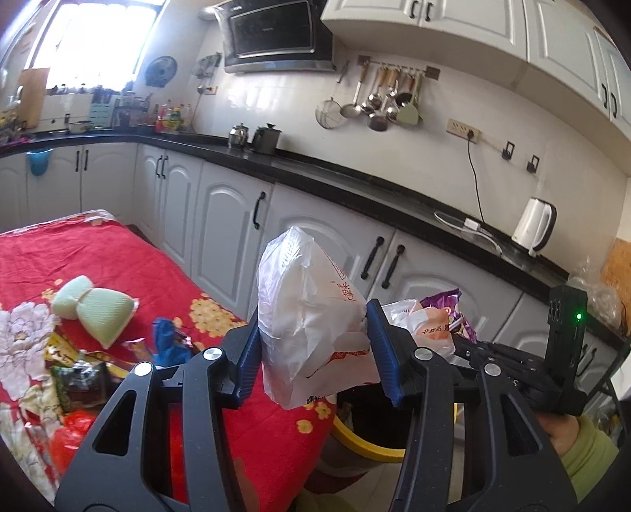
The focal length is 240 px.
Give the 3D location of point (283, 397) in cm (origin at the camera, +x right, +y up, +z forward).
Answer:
(-1.5, -6.9, 9.8)

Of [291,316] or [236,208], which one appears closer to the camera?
[291,316]

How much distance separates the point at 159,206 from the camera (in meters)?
1.145

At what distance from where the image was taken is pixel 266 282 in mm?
108

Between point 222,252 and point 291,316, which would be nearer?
point 291,316

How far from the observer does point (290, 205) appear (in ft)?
2.372

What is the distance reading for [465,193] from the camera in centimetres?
92.1

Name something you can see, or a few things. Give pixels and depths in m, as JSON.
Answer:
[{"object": "red tablecloth", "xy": [130, 260], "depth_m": 0.345}, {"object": "white plastic bag", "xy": [312, 315], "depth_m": 0.096}]

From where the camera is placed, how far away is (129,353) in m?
0.197

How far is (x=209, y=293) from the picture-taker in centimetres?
104.7

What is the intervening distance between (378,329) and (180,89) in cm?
244.3

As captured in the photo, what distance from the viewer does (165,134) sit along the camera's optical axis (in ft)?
3.611

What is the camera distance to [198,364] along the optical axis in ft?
0.223

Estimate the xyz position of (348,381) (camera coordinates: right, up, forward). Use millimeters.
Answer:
(16, -65, 108)

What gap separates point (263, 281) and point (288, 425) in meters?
0.191

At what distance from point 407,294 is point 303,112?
1.131 m

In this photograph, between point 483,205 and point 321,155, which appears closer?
point 483,205

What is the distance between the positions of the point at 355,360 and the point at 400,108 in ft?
3.715
